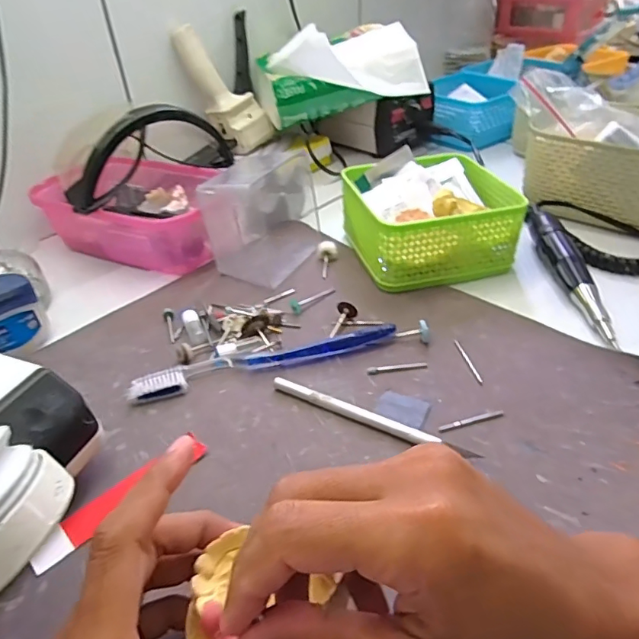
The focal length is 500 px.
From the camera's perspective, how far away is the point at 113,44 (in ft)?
1.71

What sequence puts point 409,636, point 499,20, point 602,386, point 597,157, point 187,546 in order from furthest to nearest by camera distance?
point 499,20 → point 597,157 → point 602,386 → point 187,546 → point 409,636

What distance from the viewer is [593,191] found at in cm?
47.7

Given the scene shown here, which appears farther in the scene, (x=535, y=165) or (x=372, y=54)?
(x=372, y=54)

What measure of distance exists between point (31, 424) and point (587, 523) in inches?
11.30

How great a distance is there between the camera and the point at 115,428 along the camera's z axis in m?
0.32

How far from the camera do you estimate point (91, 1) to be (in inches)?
19.37

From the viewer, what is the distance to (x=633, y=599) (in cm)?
16.7

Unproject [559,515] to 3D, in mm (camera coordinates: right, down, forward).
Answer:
(125, 102, 262)

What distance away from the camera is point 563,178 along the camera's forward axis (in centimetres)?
49.0

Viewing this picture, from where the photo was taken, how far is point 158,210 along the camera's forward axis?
1.583ft

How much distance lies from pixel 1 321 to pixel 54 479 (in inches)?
9.73

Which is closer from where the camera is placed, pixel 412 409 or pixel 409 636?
pixel 409 636

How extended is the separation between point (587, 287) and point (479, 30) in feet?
2.30

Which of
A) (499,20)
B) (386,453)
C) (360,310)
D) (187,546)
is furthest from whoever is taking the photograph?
(499,20)

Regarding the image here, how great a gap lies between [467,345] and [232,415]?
176 millimetres

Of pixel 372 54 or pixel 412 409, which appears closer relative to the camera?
pixel 412 409

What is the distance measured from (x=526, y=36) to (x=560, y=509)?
1.00 meters

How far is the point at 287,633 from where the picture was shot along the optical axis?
0.16 metres

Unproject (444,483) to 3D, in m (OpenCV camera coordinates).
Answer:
(0.038, 0.050, 0.154)

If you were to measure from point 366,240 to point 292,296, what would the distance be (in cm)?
8.4

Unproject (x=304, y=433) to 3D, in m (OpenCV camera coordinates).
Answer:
(-0.009, 0.071, 0.312)

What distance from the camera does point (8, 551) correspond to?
151mm
